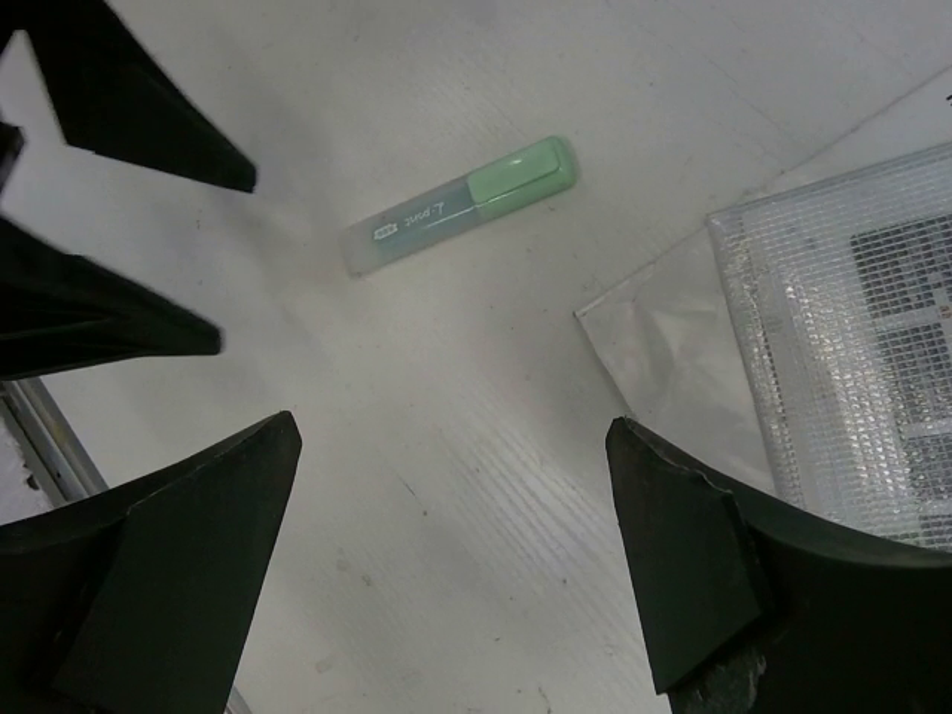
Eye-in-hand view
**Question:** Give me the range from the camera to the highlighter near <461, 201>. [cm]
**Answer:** Looks like 26.4 cm.

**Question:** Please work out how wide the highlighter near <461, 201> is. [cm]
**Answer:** That'd be about 2.3 cm.

